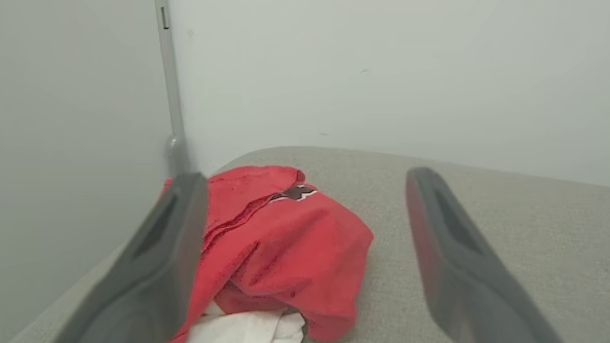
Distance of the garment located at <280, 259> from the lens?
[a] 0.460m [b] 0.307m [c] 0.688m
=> [b]
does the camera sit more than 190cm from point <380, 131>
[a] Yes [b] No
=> [b]
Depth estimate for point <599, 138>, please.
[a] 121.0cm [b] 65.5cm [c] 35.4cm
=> [b]
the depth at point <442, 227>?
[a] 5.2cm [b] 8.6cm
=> [b]
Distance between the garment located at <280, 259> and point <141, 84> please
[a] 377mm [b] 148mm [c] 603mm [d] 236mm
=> [c]
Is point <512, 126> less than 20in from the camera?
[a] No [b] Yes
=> [a]
